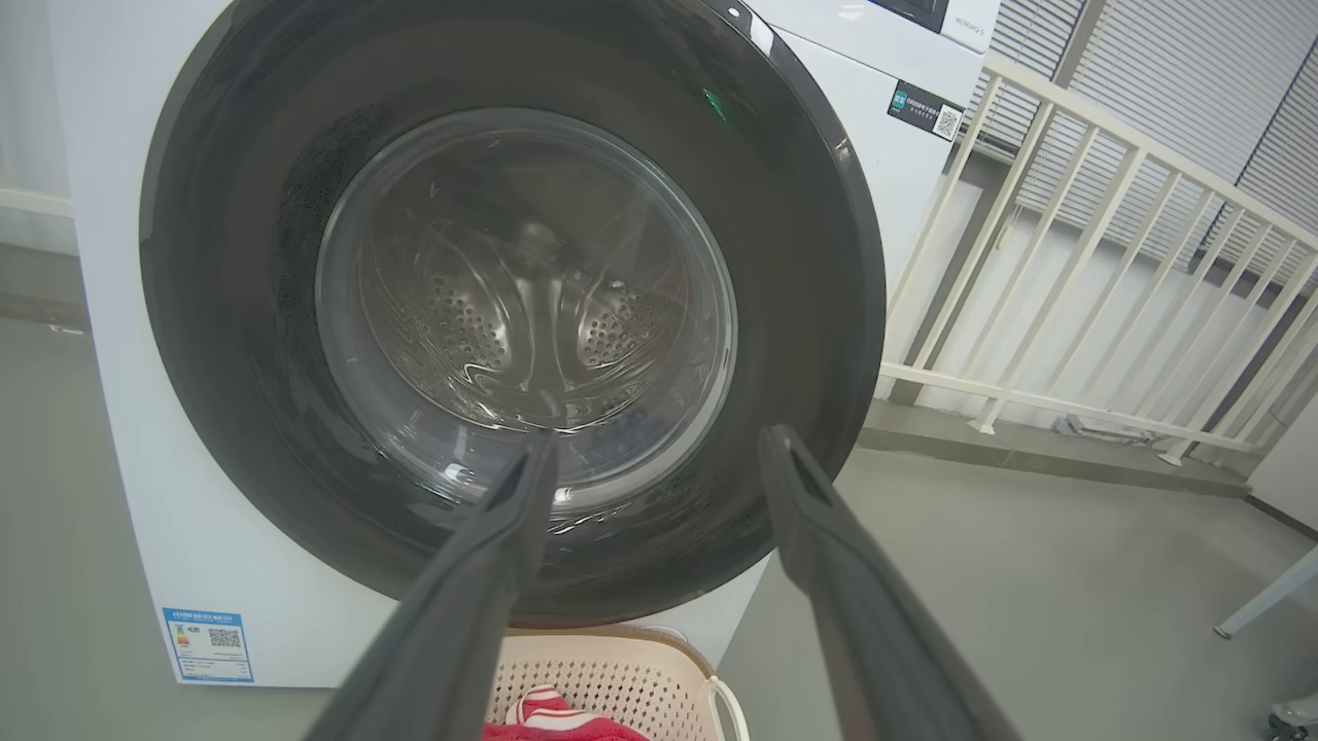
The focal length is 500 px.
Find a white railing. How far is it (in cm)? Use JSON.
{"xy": [1155, 389], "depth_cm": 185.2}
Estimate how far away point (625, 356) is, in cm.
44.8
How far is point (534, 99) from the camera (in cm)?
31.6
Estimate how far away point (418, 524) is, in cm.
42.6
